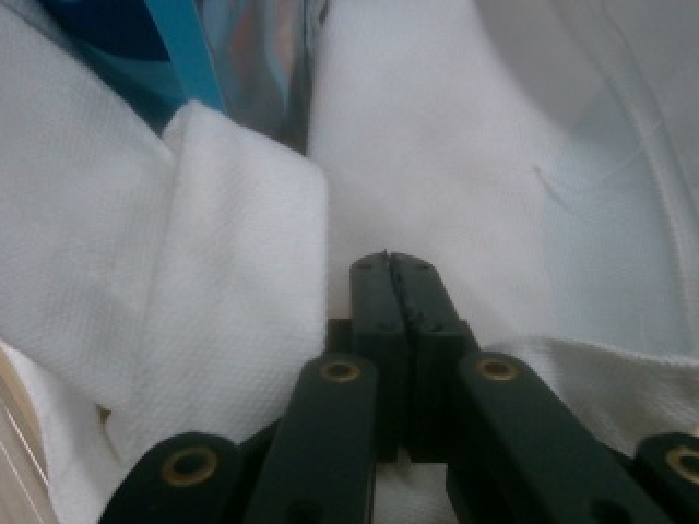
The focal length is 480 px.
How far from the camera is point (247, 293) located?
0.085 meters

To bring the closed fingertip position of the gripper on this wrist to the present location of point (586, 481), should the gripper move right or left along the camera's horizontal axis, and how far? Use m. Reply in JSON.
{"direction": "right", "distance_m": 0.018}

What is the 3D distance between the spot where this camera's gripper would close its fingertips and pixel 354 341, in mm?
33

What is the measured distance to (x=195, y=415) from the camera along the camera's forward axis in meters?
0.076

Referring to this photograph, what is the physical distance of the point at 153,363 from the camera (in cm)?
7.7

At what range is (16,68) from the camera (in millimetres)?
89

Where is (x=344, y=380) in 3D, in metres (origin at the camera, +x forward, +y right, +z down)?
(0.070, -0.001, 0.018)

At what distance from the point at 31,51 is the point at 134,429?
0.244 feet

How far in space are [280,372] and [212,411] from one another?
0.041ft

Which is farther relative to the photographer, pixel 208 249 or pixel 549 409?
pixel 208 249

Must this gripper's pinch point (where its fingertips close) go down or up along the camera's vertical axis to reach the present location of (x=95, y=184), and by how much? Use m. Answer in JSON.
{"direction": "up", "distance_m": 0.024}

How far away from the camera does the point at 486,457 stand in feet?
0.202

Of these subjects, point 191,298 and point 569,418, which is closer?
point 569,418

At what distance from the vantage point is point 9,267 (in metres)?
0.082

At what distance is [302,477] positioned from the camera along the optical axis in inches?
2.05

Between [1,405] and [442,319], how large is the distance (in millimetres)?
139

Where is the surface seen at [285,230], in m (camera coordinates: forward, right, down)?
(0.092, -0.013, -0.006)

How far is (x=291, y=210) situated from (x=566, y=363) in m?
0.062

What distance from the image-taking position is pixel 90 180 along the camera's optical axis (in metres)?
0.090

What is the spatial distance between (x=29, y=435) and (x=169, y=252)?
0.098m

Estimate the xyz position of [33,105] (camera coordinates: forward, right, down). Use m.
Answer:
(0.089, -0.061, -0.030)

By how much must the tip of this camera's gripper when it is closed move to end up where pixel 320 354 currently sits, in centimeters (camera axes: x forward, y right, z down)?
(-2.8, -1.3, 0.8)

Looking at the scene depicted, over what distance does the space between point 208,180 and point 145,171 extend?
0.58 inches

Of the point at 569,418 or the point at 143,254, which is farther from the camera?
the point at 143,254

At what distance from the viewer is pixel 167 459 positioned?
5.7 cm
